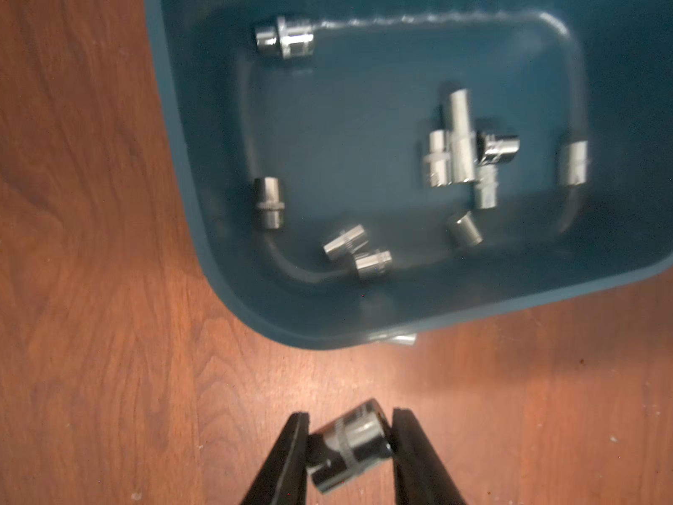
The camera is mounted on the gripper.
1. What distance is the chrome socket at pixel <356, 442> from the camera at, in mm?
83mm or so.
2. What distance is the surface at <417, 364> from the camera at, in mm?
195mm or so.
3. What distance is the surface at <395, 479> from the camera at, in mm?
87mm or so.
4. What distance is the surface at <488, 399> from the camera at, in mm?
203mm or so.
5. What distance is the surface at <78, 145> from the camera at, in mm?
163mm or so.
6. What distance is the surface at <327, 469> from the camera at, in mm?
83mm or so.
